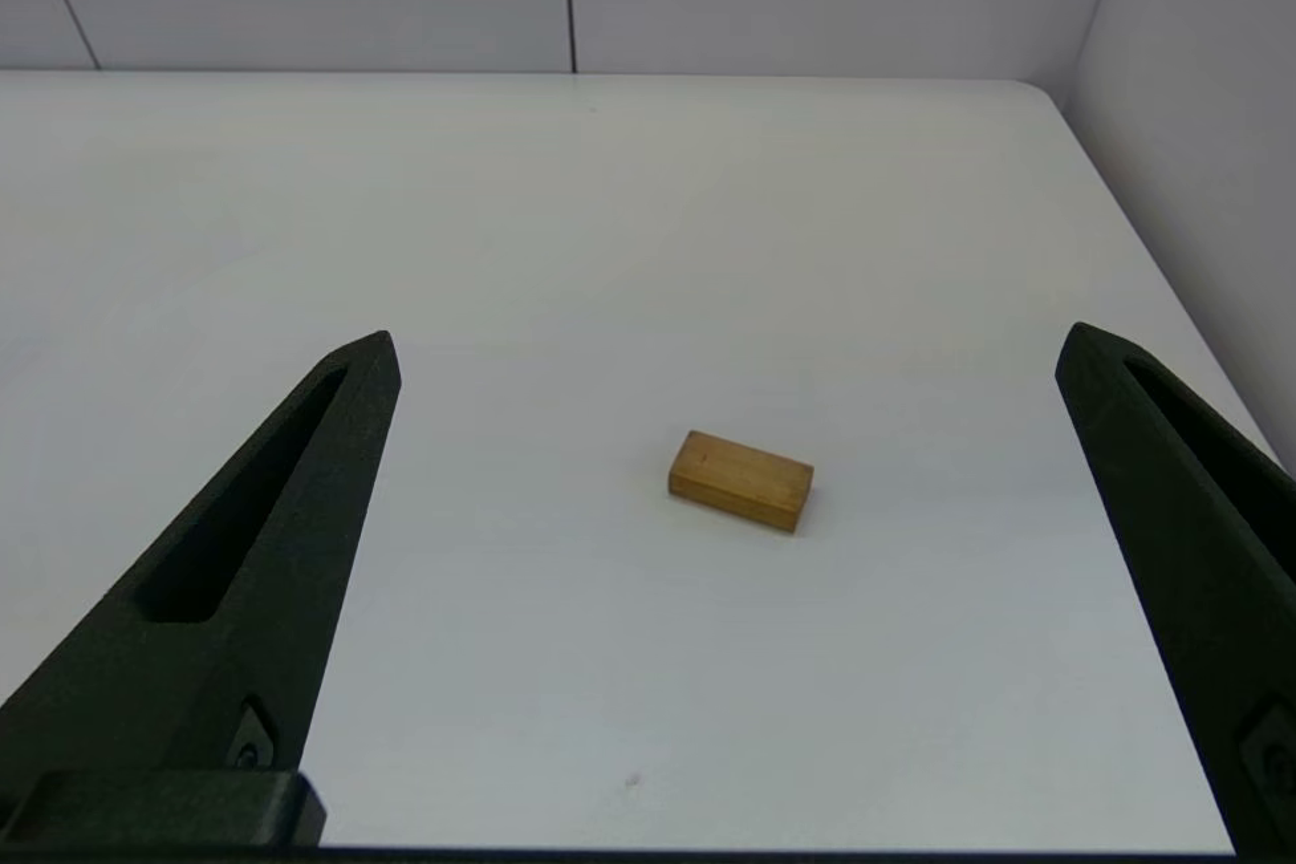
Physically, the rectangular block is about 0.057 m in length.
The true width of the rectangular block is 0.030 m.
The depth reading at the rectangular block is 0.355 m.
